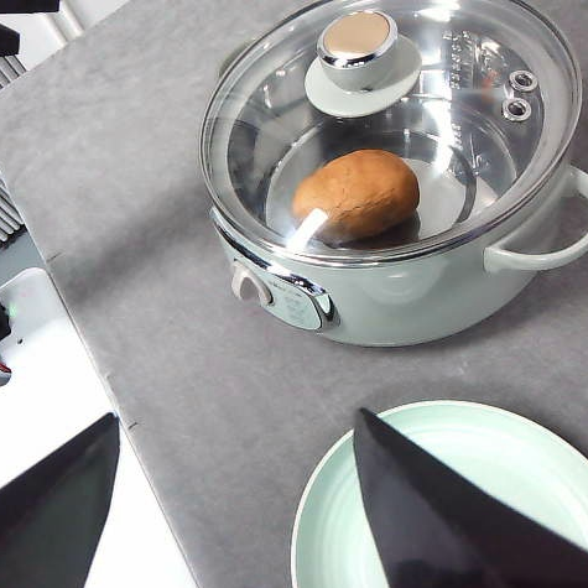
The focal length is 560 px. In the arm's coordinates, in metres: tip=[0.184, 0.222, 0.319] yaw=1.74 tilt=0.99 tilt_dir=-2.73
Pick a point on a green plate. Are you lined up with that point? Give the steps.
Green plate: pixel (521, 477)
Where the gripper would land, going straight down: (390, 584)
Gap right in the image ≈ 0.091 m
Gap up in the image ≈ 0.057 m
Image right, in the arm's axes = (cos(yaw), sin(yaw)) = (cos(1.74), sin(1.74)) = (-0.168, 0.986)
Image up, in the arm's axes = (-sin(yaw), cos(yaw)) = (-0.986, -0.168)
Move = gap right × image right + gap up × image up = 0.091 × (-0.168, 0.986) + 0.057 × (-0.986, -0.168) = (-0.071, 0.080) m
Goal = tip + move = (0.184, 0.222) + (-0.071, 0.080) = (0.113, 0.302) m
Length of the move = √((-0.071)² + 0.080²) = 0.107 m
Lined up (within 0.02 m)? 0.107 ≥ 0.02, so no
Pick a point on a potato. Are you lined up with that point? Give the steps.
Potato: pixel (357, 193)
Where the gripper would land, going straight down: (390, 584)
Gap right in the image ≈ 0.022 m (as if seen from straight overhead; perspective puts the point's pixel left of the landing spot)
Gap up in the image ≈ 0.230 m
Image right, in the arm's axes = (cos(yaw), sin(yaw)) = (cos(1.74), sin(1.74)) = (-0.168, 0.986)
Image up, in the arm's axes = (-sin(yaw), cos(yaw)) = (-0.986, -0.168)
Move = gap right × image right + gap up × image up = 0.022 × (-0.168, 0.986) + 0.230 × (-0.986, -0.168) = (-0.230, -0.017) m
Goal = tip + move = (0.184, 0.222) + (-0.230, -0.017) = (-0.046, 0.205) m
Length of the move = √((-0.230)² + (-0.017)²) = 0.231 m
Lined up (within 0.02 m)? 0.231 ≥ 0.02, so no
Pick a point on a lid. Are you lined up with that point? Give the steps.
Lid: pixel (472, 73)
Where the gripper would land, going straight down: (390, 584)
Gap right in the image ≈ 0.112 m
Gap up in the image ≈ 0.306 m
Image right, in the arm's axes = (cos(yaw), sin(yaw)) = (cos(1.74), sin(1.74)) = (-0.168, 0.986)
Image up, in the arm's axes = (-sin(yaw), cos(yaw)) = (-0.986, -0.168)
Move = gap right × image right + gap up × image up = 0.112 × (-0.168, 0.986) + 0.306 × (-0.986, -0.168) = (-0.321, 0.059) m
Goal = tip + move = (0.184, 0.222) + (-0.321, 0.059) = (-0.137, 0.281) m
Length of the move = √((-0.321)² + 0.059²) = 0.326 m
Lined up (within 0.02 m)? 0.326 ≥ 0.02, so no
